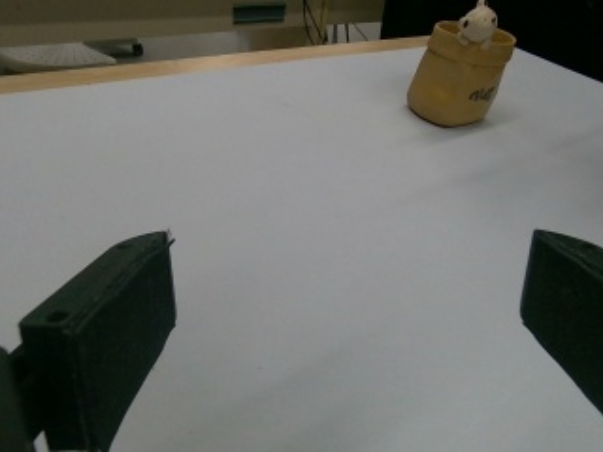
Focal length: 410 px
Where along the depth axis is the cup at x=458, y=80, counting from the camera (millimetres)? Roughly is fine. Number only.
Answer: 355
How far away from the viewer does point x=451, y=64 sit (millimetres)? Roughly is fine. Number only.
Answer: 352
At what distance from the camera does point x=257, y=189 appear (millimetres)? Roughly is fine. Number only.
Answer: 280
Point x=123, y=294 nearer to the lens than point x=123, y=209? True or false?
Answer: True.
